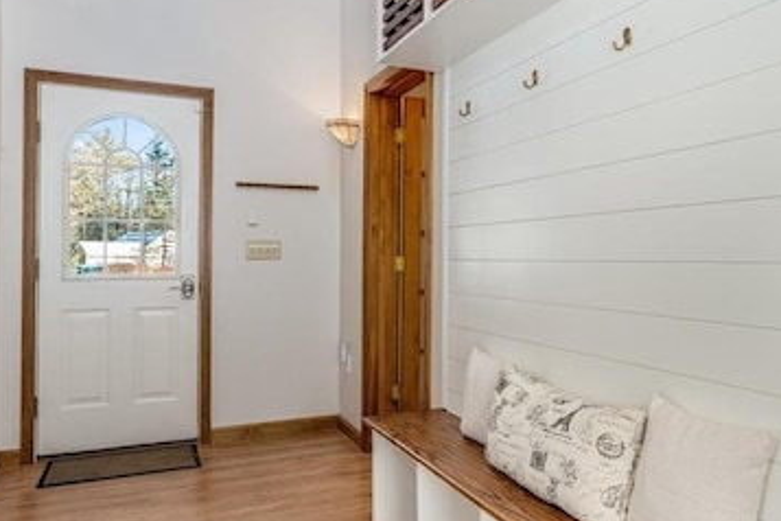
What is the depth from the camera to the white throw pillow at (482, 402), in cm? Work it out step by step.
Opposite edges: (489, 352), (468, 438)
Actual span across the view ≈ 33.0 cm
Apparent span = √((489 − 468)² + (438 − 352)²) = 89 px
Focal length ≈ 650 px
Distance from the camera = focal length × actual span / apparent span = 650 × 33.0 / 89 = 241.0 cm
